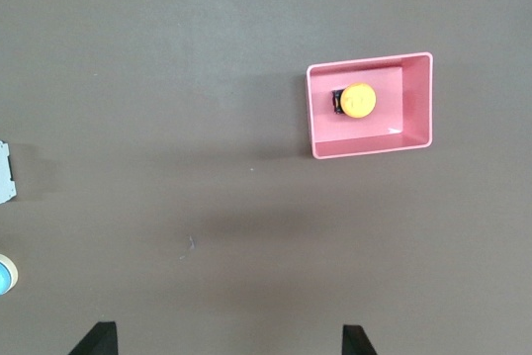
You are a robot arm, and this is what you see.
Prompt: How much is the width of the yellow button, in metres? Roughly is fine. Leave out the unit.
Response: 0.04

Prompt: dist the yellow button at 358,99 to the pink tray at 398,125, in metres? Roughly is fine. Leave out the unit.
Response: 0.12

